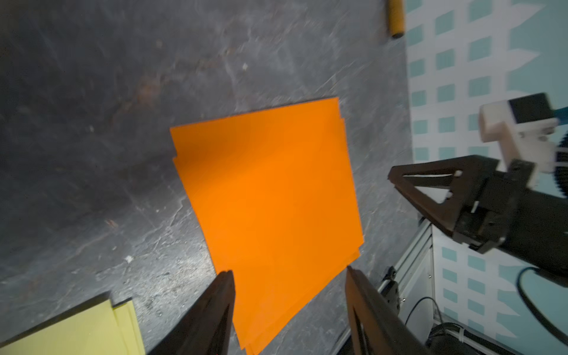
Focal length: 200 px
> Is pixel x=145, y=134 less than 7 cm out from the lens? Reply YES or NO.
NO
> What depth does the camera see pixel x=123, y=142 at?
about 12.5 cm
> If I drew a straight line from pixel x=510, y=179 to pixel x=145, y=134, how long would it be?
about 28.3 cm
> If I'm looking through this camera, how far away is pixel x=482, y=232?
about 16.4 cm
> Depth to pixel x=444, y=34, please.
about 38.0 cm
